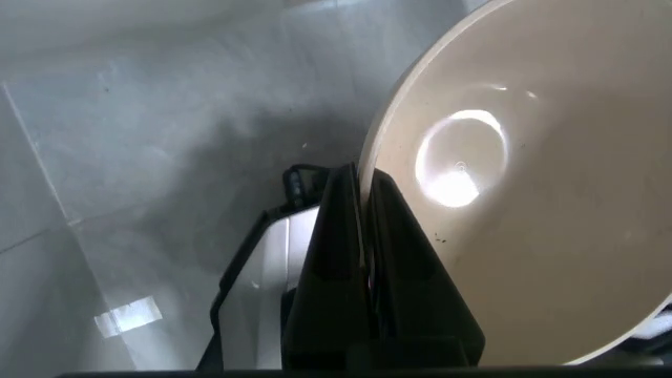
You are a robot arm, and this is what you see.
| viewer distance to the bowl near (x=525, y=189) | 17.7 cm |
| viewer distance to the spot at (x=169, y=63) | 58.2 cm |
| viewer distance to the spot at (x=310, y=204) | 45.7 cm |
| viewer distance to the spot at (x=520, y=175) | 17.7 cm |
| viewer distance to the spot at (x=224, y=71) | 60.5 cm |
| viewer distance to the spot at (x=635, y=216) | 15.0 cm |
